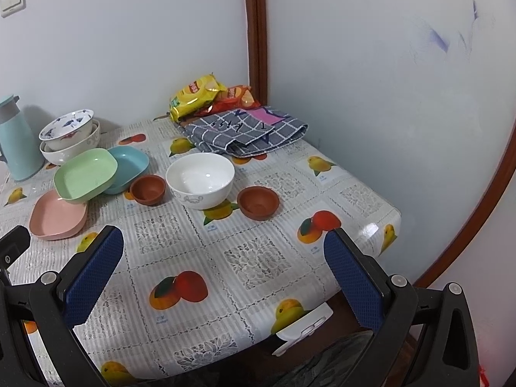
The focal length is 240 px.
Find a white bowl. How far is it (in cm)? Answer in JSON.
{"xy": [199, 180], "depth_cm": 46.2}
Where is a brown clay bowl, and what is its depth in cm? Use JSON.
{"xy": [258, 203], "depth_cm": 41.3}
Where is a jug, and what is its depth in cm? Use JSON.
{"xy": [22, 157], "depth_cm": 48.8}
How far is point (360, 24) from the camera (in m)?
0.418
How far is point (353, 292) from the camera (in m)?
0.075
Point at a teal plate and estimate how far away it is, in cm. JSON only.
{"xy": [133, 161], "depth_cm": 53.6}
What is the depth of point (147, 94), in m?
0.737
